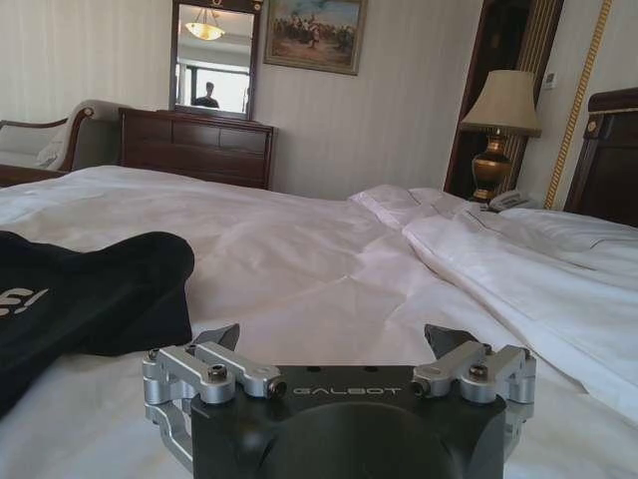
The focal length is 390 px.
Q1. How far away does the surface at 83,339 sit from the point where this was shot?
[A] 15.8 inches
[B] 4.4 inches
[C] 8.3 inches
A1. [A] 15.8 inches

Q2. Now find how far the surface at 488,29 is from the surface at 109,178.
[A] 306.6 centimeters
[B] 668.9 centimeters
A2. [A] 306.6 centimeters

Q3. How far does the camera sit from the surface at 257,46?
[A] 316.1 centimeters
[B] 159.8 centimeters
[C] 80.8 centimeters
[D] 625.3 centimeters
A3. [A] 316.1 centimeters

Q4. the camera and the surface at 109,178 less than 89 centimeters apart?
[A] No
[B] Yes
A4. [A] No

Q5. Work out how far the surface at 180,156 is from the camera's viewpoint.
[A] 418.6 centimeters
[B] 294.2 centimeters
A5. [B] 294.2 centimeters

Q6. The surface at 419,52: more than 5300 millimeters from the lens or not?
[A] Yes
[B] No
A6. [B] No

